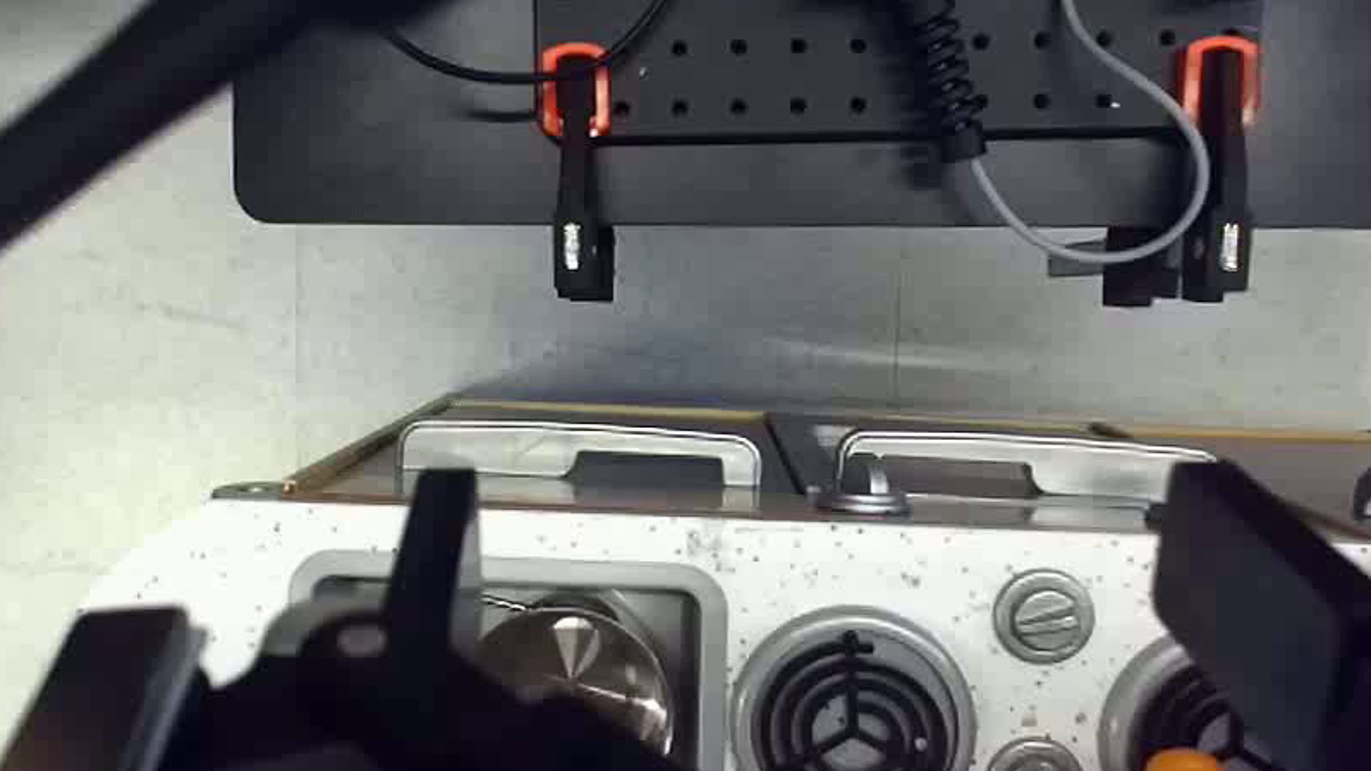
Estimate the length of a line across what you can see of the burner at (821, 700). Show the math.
Physical span: about 13.2 cm
Endpoints: (735, 705), (967, 693)
Span in pixels = sqrt((967 - 735)^2 + (705 - 693)^2) = 232 px
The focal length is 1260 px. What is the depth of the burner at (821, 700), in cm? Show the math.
Distance = focal length * physical span / span in pixels = 1260 * 13.2 / 232 = 71.7 cm
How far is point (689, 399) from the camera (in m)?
1.338
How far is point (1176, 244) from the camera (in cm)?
54.0
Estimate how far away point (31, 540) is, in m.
1.411
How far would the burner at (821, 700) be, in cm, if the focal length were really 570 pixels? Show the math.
Distance = focal length * physical span / span in pixels = 570 * 13.2 / 232 = 32.4 cm
